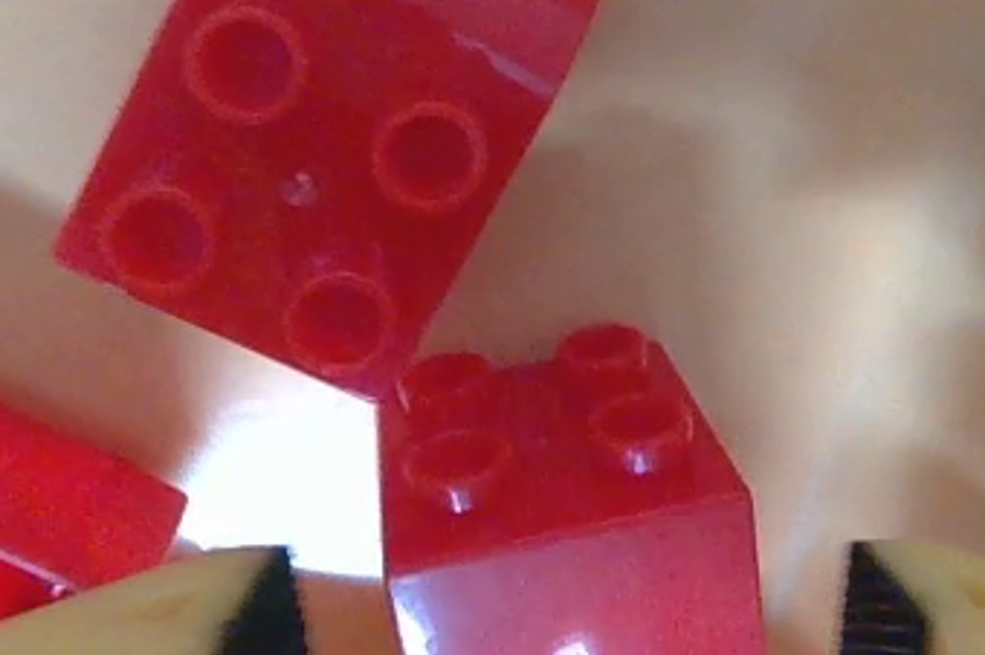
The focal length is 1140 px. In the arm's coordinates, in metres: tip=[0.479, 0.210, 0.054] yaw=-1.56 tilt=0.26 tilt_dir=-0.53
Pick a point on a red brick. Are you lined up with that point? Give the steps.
Red brick: pixel (569, 633)
Where the gripper would land: (571, 580)
Gap right in the picture ≈ 0.000 m
Gap up in the picture ≈ -0.005 m
Picture right, in the arm's axes = (cos(yaw), sin(yaw)) = (cos(-1.56), sin(-1.56)) = (0.011, -1.000)
Picture up, in the arm's axes = (-sin(yaw), cos(yaw)) = (1.000, 0.011)
Move = gap right · picture right + gap up · picture up = 0.000 · (0.011, -1.000) + (-0.005) · (1.000, 0.011) = (-0.005, 0.000) m
New position = tip + move = (0.479, 0.210) + (-0.005, 0.000) = (0.474, 0.210) m
Length of the move = √((-0.005)² + 0.000²) = 0.005 m
Lined up (within 0.02 m)? 0.005 < 0.02, so yes
